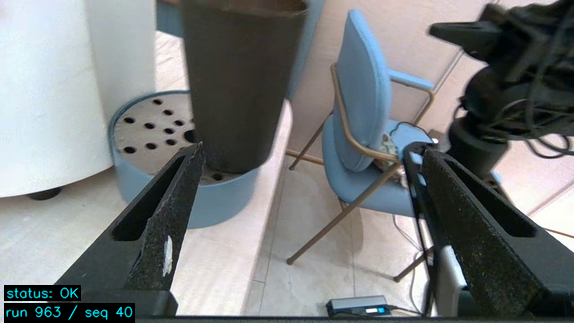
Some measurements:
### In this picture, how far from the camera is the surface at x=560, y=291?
6.2 cm

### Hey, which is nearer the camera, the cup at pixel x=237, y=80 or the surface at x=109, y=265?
the surface at x=109, y=265

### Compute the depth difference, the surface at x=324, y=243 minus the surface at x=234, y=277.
99.4 cm

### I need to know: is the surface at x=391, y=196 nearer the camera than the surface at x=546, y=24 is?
no

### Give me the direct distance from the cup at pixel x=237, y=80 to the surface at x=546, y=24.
34.6 cm

